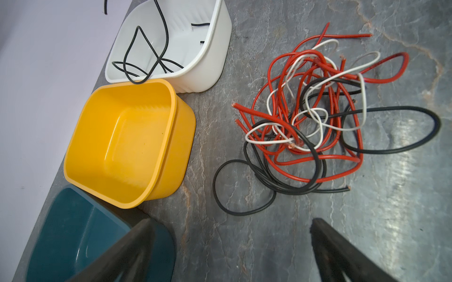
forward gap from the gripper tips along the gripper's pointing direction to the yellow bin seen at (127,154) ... 21 cm
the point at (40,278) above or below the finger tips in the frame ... below
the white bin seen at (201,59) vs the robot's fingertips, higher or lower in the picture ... higher
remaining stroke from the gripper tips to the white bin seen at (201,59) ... 17 cm
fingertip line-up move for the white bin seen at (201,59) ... left 3 cm, up 8 cm
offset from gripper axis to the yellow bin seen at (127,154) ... left 19 cm, down 8 cm
